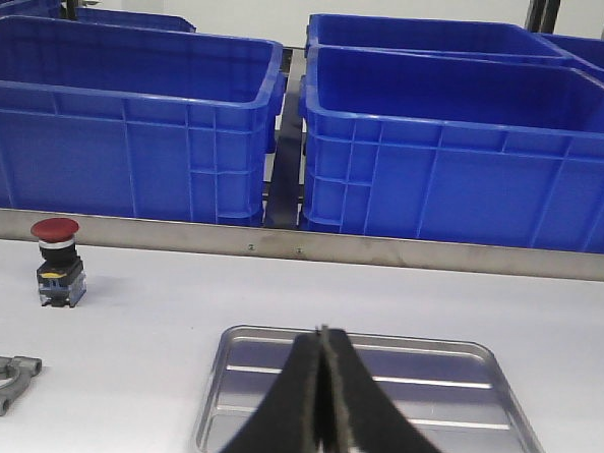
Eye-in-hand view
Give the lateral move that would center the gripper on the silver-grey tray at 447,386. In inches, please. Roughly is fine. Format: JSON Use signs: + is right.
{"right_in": 4}
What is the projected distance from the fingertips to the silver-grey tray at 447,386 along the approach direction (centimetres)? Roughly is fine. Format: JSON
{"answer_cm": 24}
